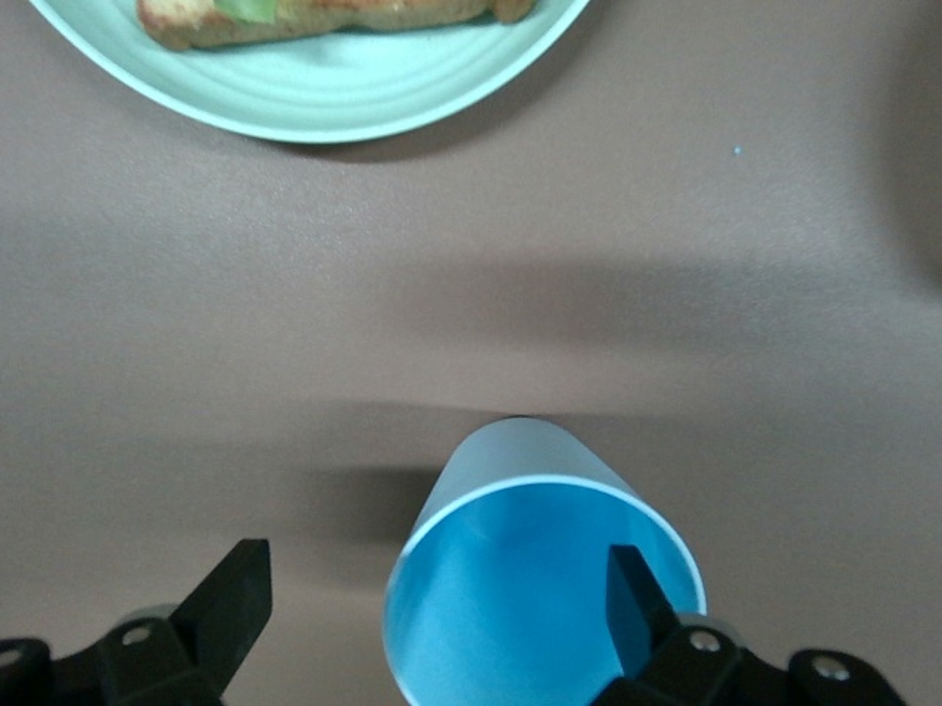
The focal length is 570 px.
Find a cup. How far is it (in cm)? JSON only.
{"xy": [495, 592], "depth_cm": 19.8}
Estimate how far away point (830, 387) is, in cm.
21.2
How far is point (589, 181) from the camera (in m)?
0.196
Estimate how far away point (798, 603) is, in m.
0.228
